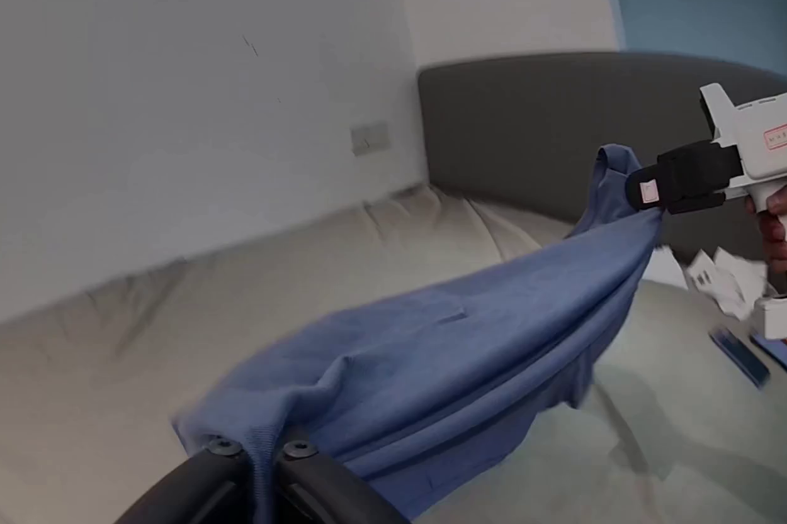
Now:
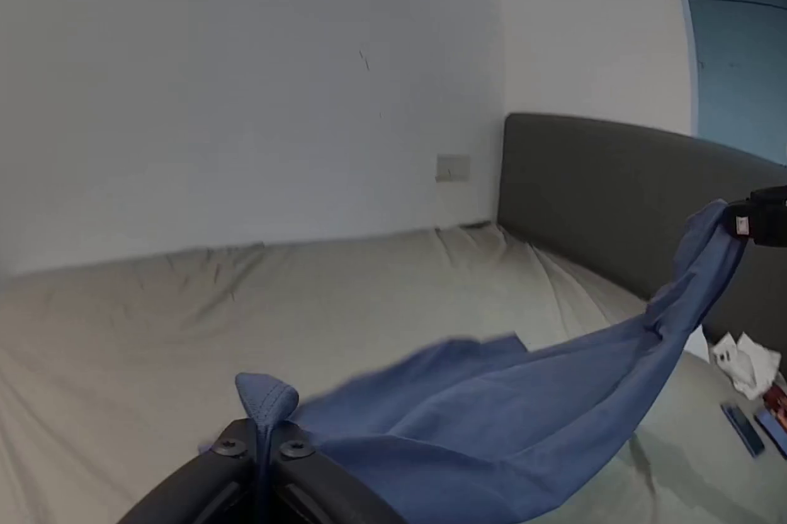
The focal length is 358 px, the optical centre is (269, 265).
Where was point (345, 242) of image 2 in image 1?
[269, 238]
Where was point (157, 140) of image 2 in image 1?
[56, 175]
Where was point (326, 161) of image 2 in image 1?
[232, 159]
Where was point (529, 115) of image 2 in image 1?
[442, 67]
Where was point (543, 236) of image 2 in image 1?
[480, 188]
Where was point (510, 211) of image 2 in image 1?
[441, 169]
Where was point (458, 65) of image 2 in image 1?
[356, 31]
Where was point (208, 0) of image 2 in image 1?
[81, 21]
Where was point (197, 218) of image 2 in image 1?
[112, 246]
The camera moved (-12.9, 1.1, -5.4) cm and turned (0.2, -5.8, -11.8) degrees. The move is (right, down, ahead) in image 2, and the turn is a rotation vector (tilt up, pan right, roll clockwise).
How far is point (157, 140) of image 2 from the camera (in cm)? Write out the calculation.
Match in image 1: (56, 175)
Lens distortion: too large to triangulate
Depth by eye ≈ 107.3 cm
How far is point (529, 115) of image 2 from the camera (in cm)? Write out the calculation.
Match in image 1: (442, 67)
Lens distortion: too large to triangulate
Depth by eye ≈ 104.9 cm
